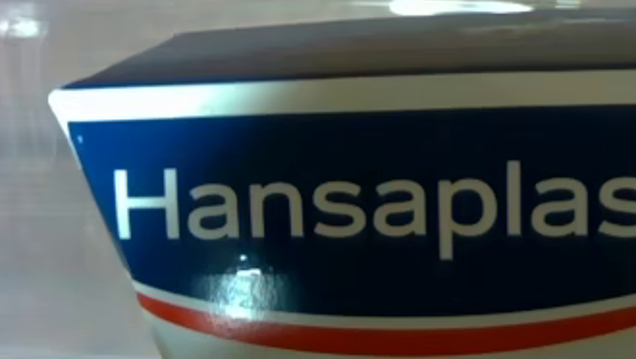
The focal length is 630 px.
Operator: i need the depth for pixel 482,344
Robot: About 6.9 centimetres.
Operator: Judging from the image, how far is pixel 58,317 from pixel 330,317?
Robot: About 26.4 centimetres.
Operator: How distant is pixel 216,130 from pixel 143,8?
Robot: About 20.8 centimetres.
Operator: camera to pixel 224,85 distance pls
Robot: About 6.7 centimetres.
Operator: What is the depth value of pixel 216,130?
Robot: About 6.8 centimetres.
